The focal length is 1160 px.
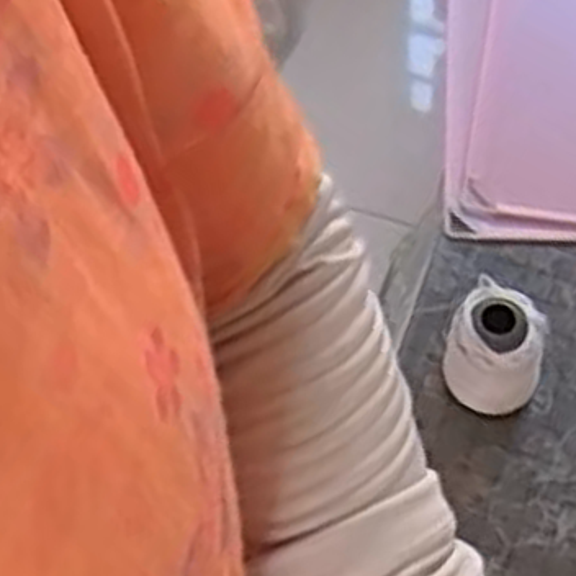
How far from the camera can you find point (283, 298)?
335 millimetres

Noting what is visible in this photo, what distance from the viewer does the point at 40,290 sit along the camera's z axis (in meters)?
0.204

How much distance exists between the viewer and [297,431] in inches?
13.22

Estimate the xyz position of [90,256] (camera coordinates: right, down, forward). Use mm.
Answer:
(-37, -6, 217)

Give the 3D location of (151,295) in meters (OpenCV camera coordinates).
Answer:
(-0.027, 0.001, 0.230)

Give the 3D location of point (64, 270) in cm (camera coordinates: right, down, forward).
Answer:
(-4.0, -0.3, 21.0)

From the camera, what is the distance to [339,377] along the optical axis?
0.337 metres

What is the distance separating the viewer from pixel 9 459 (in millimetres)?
198

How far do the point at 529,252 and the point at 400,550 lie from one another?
67.9cm

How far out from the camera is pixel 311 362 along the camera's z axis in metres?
0.335

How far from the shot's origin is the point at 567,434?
3.024ft

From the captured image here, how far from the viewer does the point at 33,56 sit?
0.211m

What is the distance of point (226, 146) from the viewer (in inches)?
11.02
